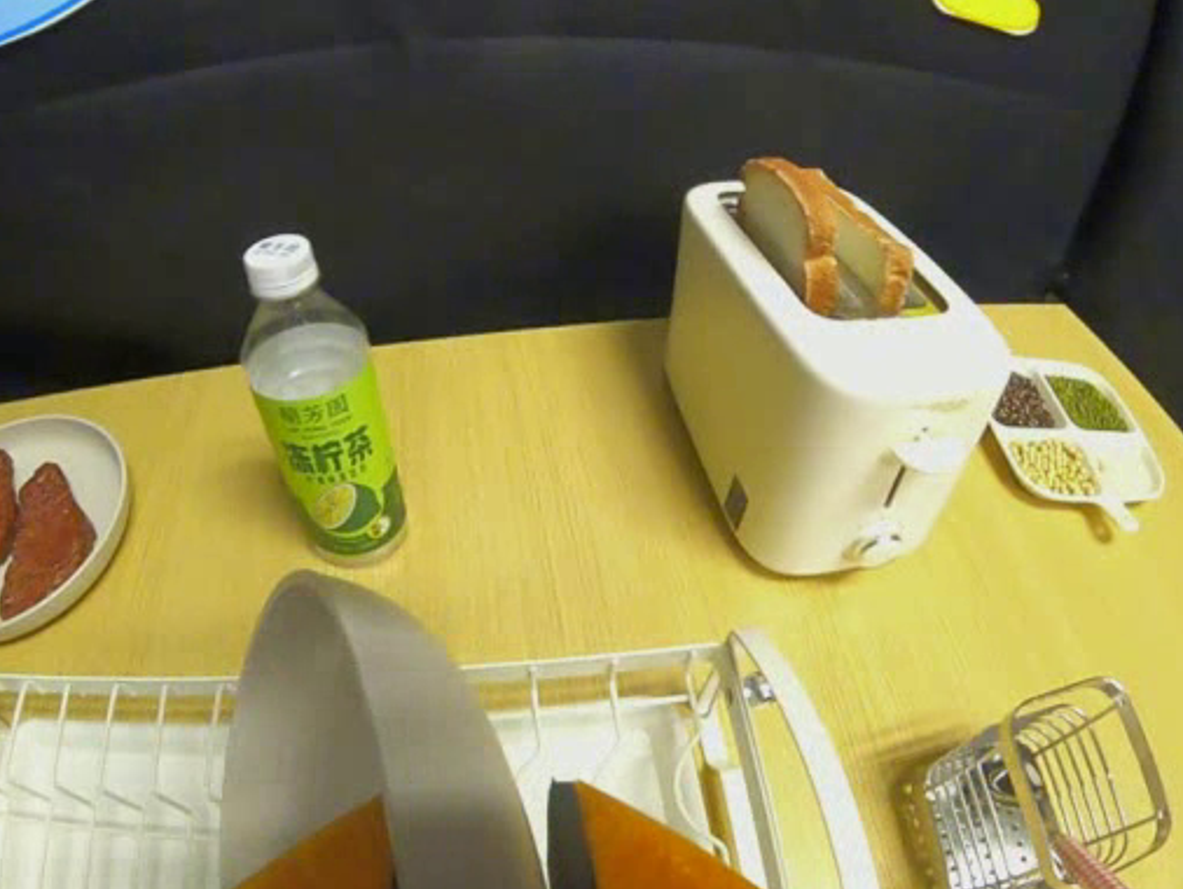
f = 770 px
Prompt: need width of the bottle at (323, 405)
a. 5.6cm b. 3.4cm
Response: a

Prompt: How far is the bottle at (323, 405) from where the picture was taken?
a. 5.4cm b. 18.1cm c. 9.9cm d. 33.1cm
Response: d

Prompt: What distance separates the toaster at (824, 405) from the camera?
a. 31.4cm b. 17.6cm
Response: a

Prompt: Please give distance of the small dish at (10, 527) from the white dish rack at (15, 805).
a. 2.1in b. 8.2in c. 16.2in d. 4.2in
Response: b

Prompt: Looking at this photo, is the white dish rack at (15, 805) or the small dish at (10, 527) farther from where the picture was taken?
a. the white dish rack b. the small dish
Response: b

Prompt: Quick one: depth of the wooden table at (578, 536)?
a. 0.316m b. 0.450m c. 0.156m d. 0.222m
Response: b

